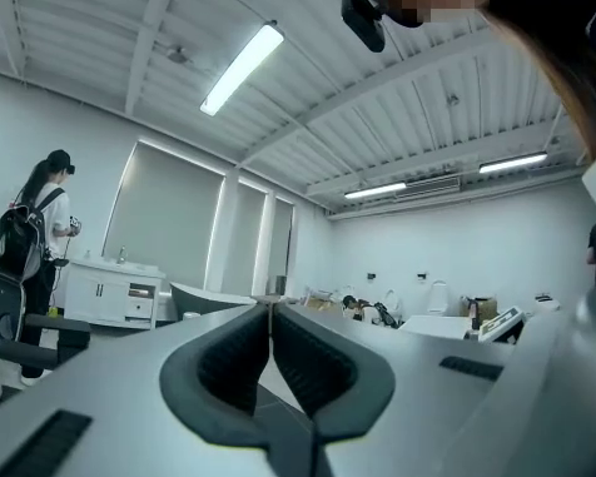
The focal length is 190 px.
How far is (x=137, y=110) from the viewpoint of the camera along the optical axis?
2005 mm

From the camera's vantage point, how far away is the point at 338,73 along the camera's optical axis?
5.861ft

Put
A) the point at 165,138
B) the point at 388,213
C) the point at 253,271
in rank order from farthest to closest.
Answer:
the point at 388,213 → the point at 253,271 → the point at 165,138

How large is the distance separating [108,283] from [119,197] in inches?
61.06

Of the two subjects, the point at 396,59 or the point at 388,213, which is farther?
the point at 388,213

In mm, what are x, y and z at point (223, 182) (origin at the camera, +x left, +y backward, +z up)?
(1618, -3783, 1222)

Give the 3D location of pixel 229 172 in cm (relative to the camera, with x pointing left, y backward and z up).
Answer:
(149.2, -380.5, 145.8)

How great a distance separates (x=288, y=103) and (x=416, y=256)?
183.56 inches

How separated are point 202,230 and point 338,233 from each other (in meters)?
4.138

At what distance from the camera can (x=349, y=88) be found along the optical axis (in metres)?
1.944

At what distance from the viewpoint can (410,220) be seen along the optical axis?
15.900ft

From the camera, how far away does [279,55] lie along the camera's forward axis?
155.6 cm

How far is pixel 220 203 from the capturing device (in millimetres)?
3732

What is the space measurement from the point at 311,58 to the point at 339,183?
3.018m

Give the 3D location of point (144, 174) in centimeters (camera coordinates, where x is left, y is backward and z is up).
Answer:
(272.1, -258.4, 109.1)

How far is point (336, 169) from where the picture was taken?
4146 millimetres

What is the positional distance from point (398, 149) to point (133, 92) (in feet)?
15.022

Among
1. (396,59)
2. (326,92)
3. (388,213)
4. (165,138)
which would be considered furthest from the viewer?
(388,213)

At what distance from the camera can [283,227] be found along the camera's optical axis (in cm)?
507.8

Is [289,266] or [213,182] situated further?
[289,266]

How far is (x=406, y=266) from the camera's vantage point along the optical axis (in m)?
4.808

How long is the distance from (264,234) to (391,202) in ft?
11.438

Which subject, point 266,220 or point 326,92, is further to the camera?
point 266,220
